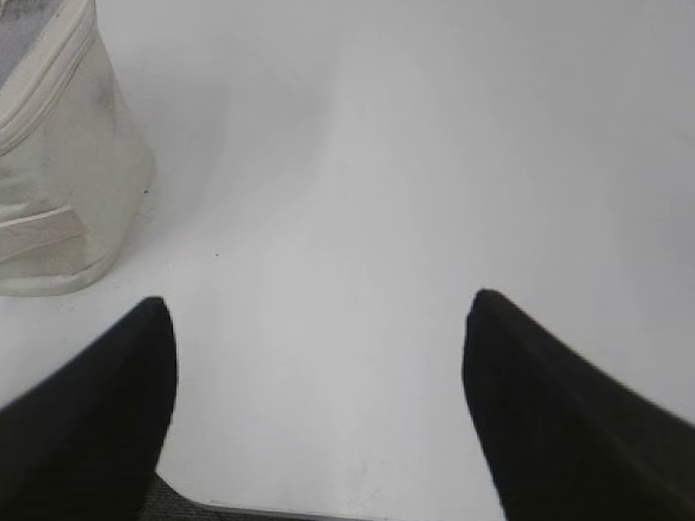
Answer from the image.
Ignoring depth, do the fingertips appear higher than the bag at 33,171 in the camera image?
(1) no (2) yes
(1)

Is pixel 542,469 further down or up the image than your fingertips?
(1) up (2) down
(2)

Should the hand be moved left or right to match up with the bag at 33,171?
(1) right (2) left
(2)

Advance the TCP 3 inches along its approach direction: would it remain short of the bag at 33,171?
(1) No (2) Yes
(2)

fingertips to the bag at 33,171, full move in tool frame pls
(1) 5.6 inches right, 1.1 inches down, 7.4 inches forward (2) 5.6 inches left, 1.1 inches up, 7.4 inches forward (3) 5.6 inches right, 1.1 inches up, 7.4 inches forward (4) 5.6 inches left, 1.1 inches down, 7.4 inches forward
(4)

